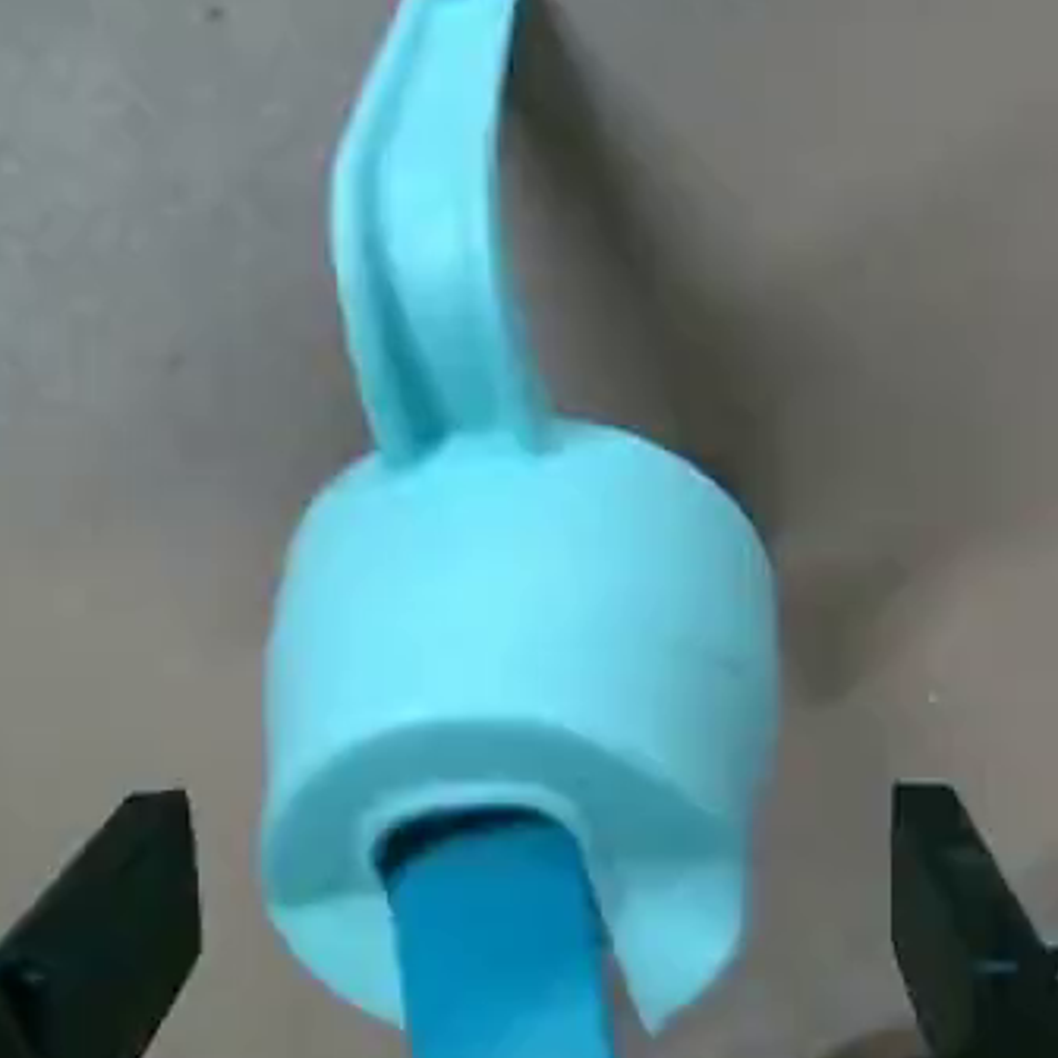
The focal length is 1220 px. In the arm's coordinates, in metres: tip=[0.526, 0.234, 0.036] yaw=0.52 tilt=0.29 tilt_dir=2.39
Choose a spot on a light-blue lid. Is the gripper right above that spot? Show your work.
Light-blue lid: pixel (524, 703)
Where the gripper would land: (550, 806)
Offset right in the picture: about 0.003 m
Offset up in the picture: about 0.017 m
Picture right, in the arm's axes = (cos(yaw), sin(yaw)) = (cos(0.52), sin(0.52)) = (0.868, 0.497)
Picture up, in the arm's axes = (-sin(yaw), cos(yaw)) = (-0.497, 0.868)
Move = offset right * picture right + offset up * picture up = 0.003 * (0.868, 0.497) + 0.017 * (-0.497, 0.868) = (-0.006, 0.016) m
New position = tip + move = (0.526, 0.234) + (-0.006, 0.016) = (0.520, 0.250) m
Distance to move = sqrt((-0.006)^2 + 0.016^2) = 0.017 m
Lined up (within 0.02 m)? 0.017 < 0.02, so yes
